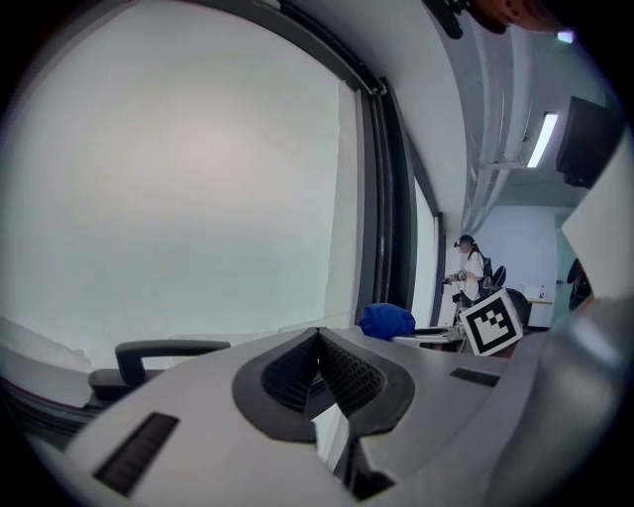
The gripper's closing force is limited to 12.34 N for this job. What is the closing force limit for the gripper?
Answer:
12.34 N
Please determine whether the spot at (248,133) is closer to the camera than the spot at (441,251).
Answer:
yep
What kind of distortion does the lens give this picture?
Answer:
The picture has a strong fisheye look, with curved lines and dark corners.
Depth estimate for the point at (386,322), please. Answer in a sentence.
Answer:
I'd say 22.8cm.
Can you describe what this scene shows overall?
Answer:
A dark gripper with textured fingers is held over a grey surface in an office-like room, next to large, pale window-like panels. On the right are a bright blue item and a black-and-white marker, with a person wearing a cap standing further back. Pipes and a lit ceiling light can be seen overhead.
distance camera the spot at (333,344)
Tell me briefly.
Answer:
8.2cm, roughly.
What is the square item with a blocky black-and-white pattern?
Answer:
A printed fiducial marker
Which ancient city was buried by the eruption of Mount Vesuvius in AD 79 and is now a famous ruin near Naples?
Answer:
Pompeii
